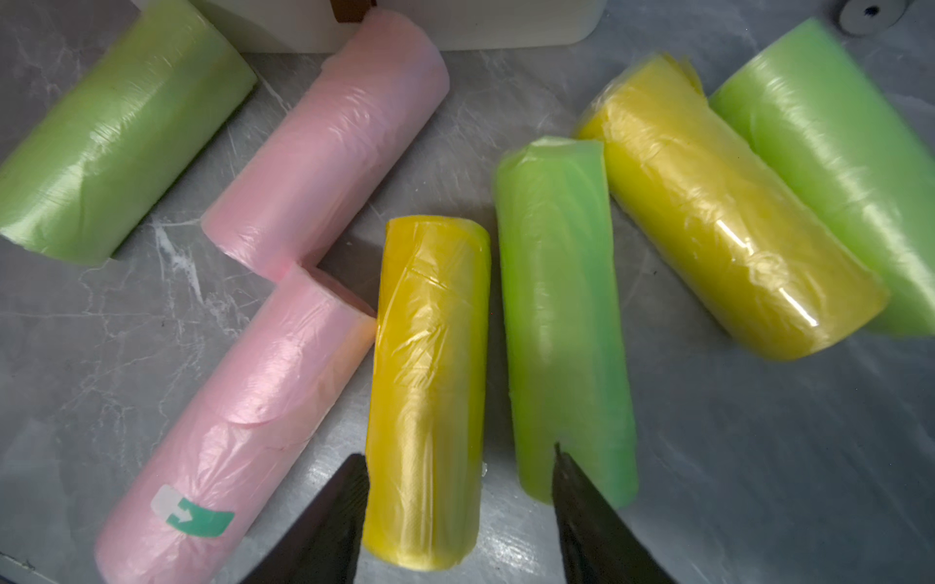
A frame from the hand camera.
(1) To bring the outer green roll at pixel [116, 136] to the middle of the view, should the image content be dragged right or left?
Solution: right
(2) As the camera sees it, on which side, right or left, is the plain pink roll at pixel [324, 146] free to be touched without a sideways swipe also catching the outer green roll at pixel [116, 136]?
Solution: right
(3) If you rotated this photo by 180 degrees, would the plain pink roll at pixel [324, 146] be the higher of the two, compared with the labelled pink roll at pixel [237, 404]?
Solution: no
